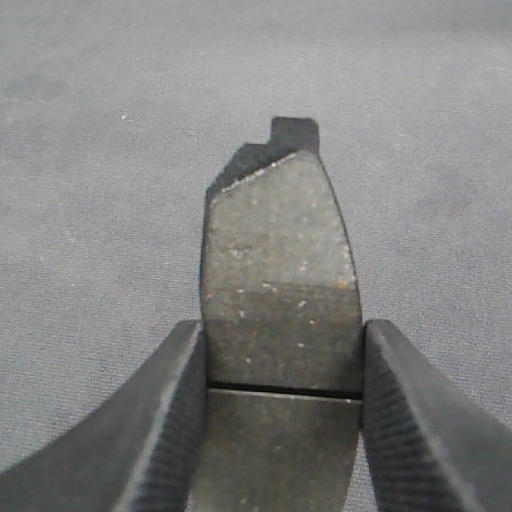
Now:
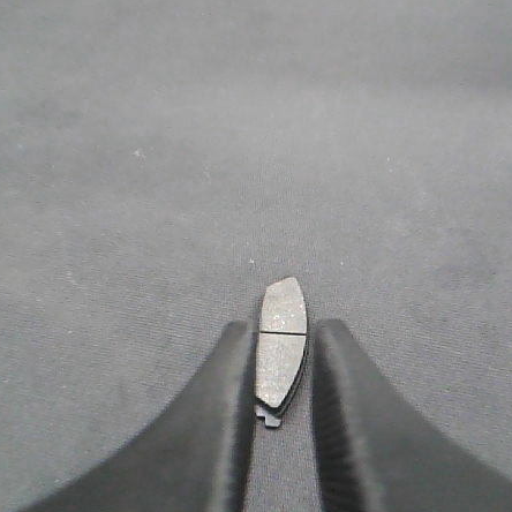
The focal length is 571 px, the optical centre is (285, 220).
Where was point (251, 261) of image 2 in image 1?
hidden
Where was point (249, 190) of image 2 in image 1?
[234, 145]
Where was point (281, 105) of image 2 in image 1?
[260, 62]
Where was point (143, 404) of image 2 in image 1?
[146, 343]
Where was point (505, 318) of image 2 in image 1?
[480, 242]
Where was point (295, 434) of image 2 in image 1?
hidden
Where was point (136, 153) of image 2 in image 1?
[123, 118]
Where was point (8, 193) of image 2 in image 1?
[2, 163]
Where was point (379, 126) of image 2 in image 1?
[356, 75]
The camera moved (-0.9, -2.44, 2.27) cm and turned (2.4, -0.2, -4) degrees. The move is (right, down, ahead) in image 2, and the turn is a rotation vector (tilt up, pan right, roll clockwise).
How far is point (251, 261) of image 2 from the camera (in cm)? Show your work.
Match in image 1: hidden, so can't triangulate
Depth ≈ 45.1 cm
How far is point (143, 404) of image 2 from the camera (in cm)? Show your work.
Match in image 1: (146, 343)
Lens distortion: small
Corrected for the turn = (146, 343) rotated by (-2.4, 0.2, 4) degrees = (138, 358)
Parallax in y = 358 − 404 = -46 px
Pixels from centre = 358 − 220 = 138 px
Depth = (focal length × move down − pixels from centre × move ahead) ÷ parallax = (571 × (-2.44) − 138 × 2.27) ÷ (-46) = (-1393.24 − 313.26) ÷ (-46) = -1706.5 ÷ (-46) = 37.1 cm
